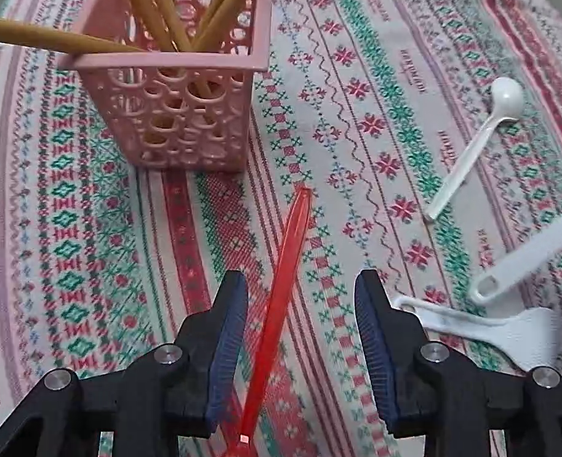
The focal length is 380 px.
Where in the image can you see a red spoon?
(271, 306)

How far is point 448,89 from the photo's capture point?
9.78 inches

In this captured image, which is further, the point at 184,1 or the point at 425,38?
the point at 425,38

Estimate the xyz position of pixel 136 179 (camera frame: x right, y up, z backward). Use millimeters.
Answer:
(-84, 27, -207)

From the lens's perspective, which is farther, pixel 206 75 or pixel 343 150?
pixel 343 150

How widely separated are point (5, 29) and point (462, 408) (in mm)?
147

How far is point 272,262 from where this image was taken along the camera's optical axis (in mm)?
203

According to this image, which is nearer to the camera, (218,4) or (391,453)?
(218,4)

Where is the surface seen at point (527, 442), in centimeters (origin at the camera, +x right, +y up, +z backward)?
(5.0, -4.7, -5.7)

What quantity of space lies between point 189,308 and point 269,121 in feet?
0.391

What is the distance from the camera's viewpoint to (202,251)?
200mm

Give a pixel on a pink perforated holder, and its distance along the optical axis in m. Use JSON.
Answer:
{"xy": [176, 91], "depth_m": 0.138}

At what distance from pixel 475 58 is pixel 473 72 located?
1.9 cm

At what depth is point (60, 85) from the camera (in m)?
0.216

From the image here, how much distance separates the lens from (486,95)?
0.826 feet

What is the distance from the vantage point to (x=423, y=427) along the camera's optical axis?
7.0cm

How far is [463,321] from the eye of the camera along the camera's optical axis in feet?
0.662

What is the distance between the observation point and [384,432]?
0.180 meters

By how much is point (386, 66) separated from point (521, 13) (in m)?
0.211
